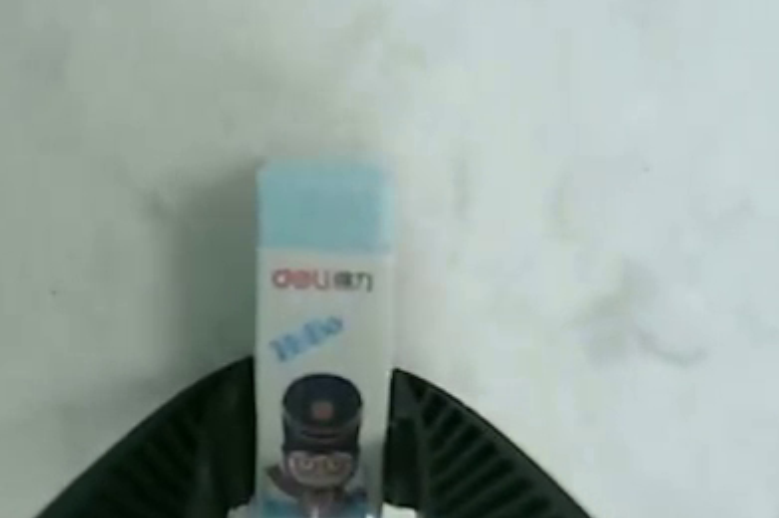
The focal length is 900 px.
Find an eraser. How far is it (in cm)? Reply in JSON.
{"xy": [325, 212], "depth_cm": 12.4}
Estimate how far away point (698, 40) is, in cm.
14.8
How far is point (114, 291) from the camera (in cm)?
14.8
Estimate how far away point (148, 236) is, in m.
0.147
